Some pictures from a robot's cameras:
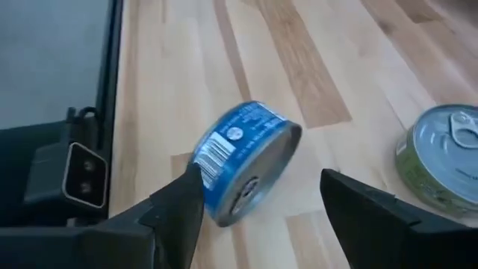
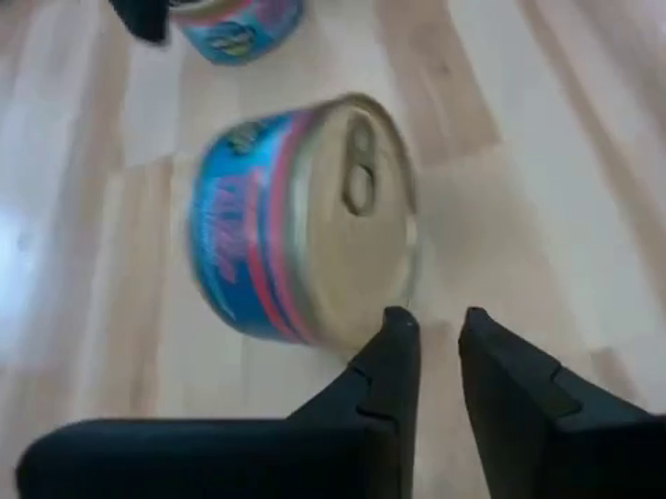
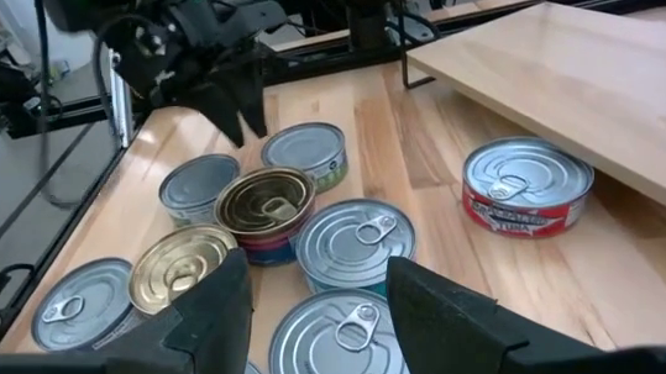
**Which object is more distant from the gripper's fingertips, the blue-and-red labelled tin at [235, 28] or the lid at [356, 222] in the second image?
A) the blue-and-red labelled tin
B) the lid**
A) the blue-and-red labelled tin

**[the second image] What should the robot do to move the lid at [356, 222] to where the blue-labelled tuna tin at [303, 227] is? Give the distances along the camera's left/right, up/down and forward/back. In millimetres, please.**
left: 12 mm, down: 3 mm and back: 21 mm

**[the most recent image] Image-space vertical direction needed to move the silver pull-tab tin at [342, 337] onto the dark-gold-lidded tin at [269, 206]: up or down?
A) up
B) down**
A) up

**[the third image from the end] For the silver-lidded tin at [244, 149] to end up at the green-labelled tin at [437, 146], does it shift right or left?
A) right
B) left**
A) right

